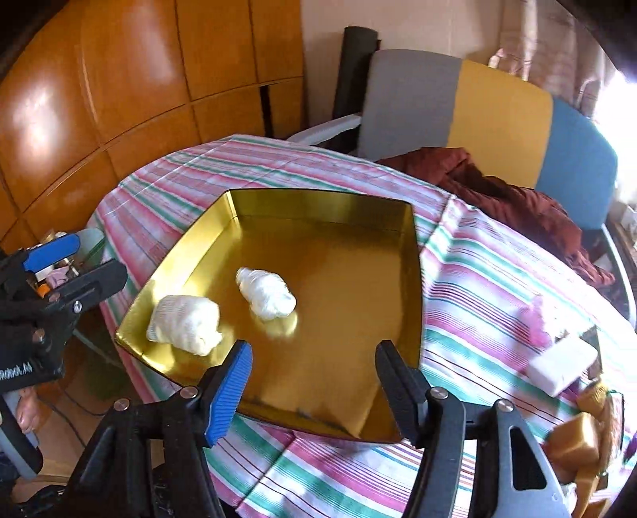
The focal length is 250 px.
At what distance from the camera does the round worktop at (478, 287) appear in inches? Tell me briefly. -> The camera sees the round worktop at (478, 287) at a depth of 10.3 inches.
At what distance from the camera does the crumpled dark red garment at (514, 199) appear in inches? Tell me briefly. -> The camera sees the crumpled dark red garment at (514, 199) at a depth of 15.3 inches.
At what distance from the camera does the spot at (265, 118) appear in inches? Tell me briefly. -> The camera sees the spot at (265, 118) at a depth of 41.1 inches.
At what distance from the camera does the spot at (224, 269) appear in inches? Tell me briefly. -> The camera sees the spot at (224, 269) at a depth of 12.0 inches.
